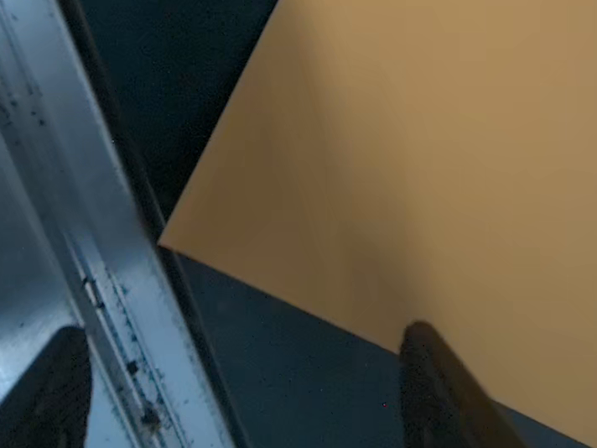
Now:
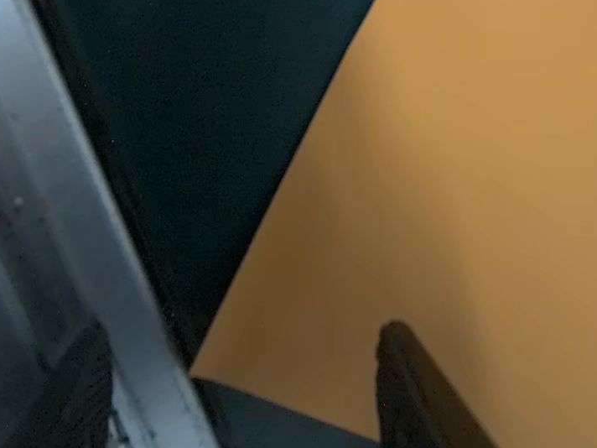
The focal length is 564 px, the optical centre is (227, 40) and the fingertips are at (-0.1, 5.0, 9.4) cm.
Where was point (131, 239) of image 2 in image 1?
[107, 126]
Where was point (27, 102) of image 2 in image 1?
[25, 9]
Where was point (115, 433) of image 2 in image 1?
[93, 299]
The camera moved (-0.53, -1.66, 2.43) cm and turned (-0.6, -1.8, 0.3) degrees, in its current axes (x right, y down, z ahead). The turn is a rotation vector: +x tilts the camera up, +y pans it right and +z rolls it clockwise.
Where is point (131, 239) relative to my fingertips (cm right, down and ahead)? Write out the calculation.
Same point in image 1: (107, 126)
Lens distortion: small
Without the rotation = (107, 126) rotated by (0.6, 1.8, -0.3) degrees = (126, 120)
Parallax in y = 120 - 239 = -119 px
Pixels from centre = 120 - 40 = 80 px
Depth = (focal length * move down - pixels from centre * move ahead) / parallax = (564 * (-1.66) - 80 * 2.43) / (-119) = (-936.24 - 194.4) / (-119) = -1130.64 / (-119) = 9.5 cm
Right of the camera ~ -1.6 cm
Down from the camera ~ 3.1 cm
From the fingertips = (right, down, depth) - fingertips = (-1.6, 3.1, 9.5) - (-0.1, 5.0, 9.4) = (-1.5, -1.9, 0.1) cm
Is that point where the fingertips would close? maybe
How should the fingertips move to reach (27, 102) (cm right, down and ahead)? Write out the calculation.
Same point in image 1: (25, 9)
Lens distortion: small
Without the rotation = (25, 9) rotated by (0.6, 1.8, -0.3) degrees = (44, 4)
Parallax in y = 4 - 102 = -98 px
Pixels from centre = 4 - 40 = -36 px
Depth = (focal length * move down - pixels from centre * move ahead) / parallax = (564 * (-1.66) - (-36) * 2.43) / (-98) = (-936.24 - (-87.48)) / (-98) = -848.76 / (-98) = 8.7 cm
Right of the camera = (x - centre x) * depth / focal length = (27 - 227) * 8.7 / 564 = -3.1 cm
Down from the camera = (y - centre y) * depth / focal length = (102 - 40) * 8.7 / 564 = 1.0 cm
From the fingertips = (right, down, depth) - fingertips = (-3.1, 1.0, 8.7) - (-0.1, 5.0, 9.4) = (-3.0, -4.0, -0.7) cm
Is that point where the fingertips would close? no
